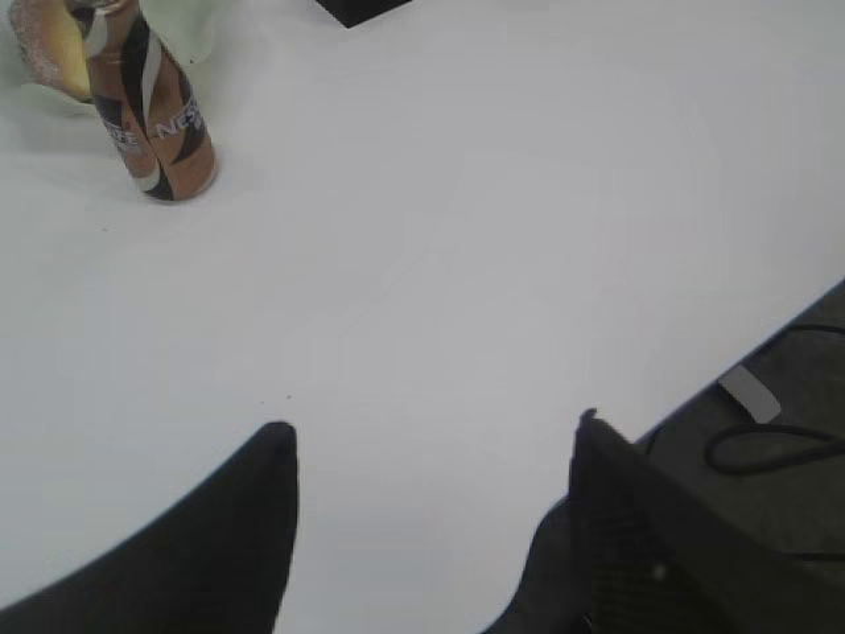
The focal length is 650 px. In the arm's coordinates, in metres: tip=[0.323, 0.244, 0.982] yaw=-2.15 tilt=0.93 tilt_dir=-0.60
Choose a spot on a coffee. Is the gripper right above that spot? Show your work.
Coffee: at (161, 127)
Going straight down, the gripper lands at: (413, 616)
Gap right in the picture ≈ -0.160 m
Gap up in the picture ≈ 0.259 m
Picture right, in the arm's axes = (cos(yaw), sin(yaw)) = (cos(-2.15), sin(-2.15)) = (-0.547, -0.837)
Picture up, in the arm's axes = (-sin(yaw), cos(yaw)) = (0.837, -0.547)
Move = gap right · picture right + gap up · picture up = -0.160 · (-0.547, -0.837) + 0.259 · (0.837, -0.547) = (0.304, -0.008) m
Target = tip + move = (0.323, 0.244) + (0.304, -0.008) = (0.627, 0.236) m
Distance to move = √(0.304² + (-0.008)²) = 0.304 m
Lined up (within 0.02 m)? 0.304 ≥ 0.02, so no
